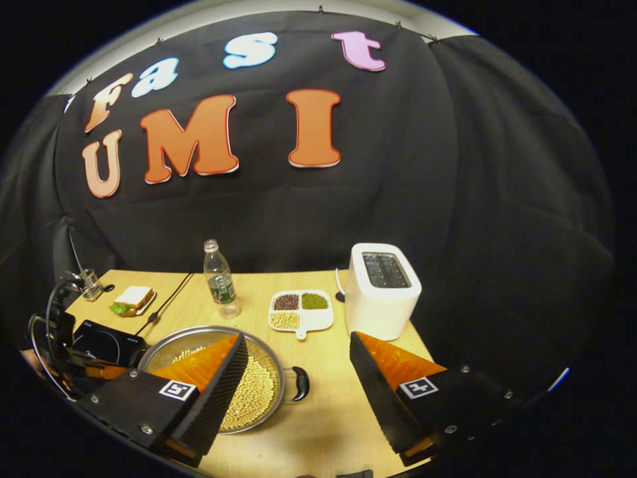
Is it more than 80 cm from the camera to the point at 395,114?
[1] Yes [2] No
2

How far off is the point at 434,287 from whoever took this picture?
[1] 43 cm [2] 79 cm [3] 23 cm
2

Tell me how far it is between the point at 216,281 and the point at 338,282.
[1] 13 cm [2] 54 cm [3] 34 cm [4] 21 cm
3

Find the real distance, not the image one, between the point at 434,287 and the point at 292,356.
[1] 216 cm [2] 122 cm [3] 69 cm [4] 39 cm
3

Is the point at 133,234 less than 47 cm away from where the picture was taken?
[1] No [2] Yes
1

From the camera's point of view, how much farther is the point at 338,282 than the point at 216,281?
[1] 11 cm [2] 21 cm [3] 6 cm
2

What is the distance between the point at 395,114 and the point at 126,216, measured point to point?
[1] 99 cm [2] 51 cm
1

